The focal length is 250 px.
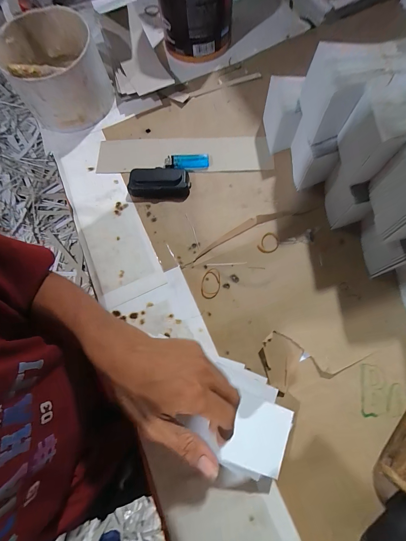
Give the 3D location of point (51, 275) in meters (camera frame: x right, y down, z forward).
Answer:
(-0.220, 0.008, 0.357)

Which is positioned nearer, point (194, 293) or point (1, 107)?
point (194, 293)

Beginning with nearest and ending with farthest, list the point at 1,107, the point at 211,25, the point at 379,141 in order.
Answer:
1. the point at 379,141
2. the point at 211,25
3. the point at 1,107

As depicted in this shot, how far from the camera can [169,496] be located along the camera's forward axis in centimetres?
31.0

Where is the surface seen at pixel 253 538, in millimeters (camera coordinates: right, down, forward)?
(60, 320, 294)

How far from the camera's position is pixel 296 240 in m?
0.406

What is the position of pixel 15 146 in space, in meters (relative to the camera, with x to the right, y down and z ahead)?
(-0.975, -0.646, 1.276)

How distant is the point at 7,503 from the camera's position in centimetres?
21.8

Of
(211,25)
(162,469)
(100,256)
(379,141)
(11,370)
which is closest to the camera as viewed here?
(11,370)

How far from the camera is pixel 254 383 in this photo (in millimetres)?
332

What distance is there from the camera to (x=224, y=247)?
0.407 metres

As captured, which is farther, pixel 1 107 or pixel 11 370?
pixel 1 107

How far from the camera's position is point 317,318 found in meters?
0.366

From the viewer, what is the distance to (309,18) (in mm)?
579

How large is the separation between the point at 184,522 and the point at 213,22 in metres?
0.804

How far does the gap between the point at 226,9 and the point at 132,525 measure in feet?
4.983

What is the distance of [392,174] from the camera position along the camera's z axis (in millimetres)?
296

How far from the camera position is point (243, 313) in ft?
1.219

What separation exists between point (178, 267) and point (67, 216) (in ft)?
3.540

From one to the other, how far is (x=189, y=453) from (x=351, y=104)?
440 mm

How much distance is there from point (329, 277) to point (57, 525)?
52.5 centimetres

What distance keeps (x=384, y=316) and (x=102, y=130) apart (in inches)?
23.54
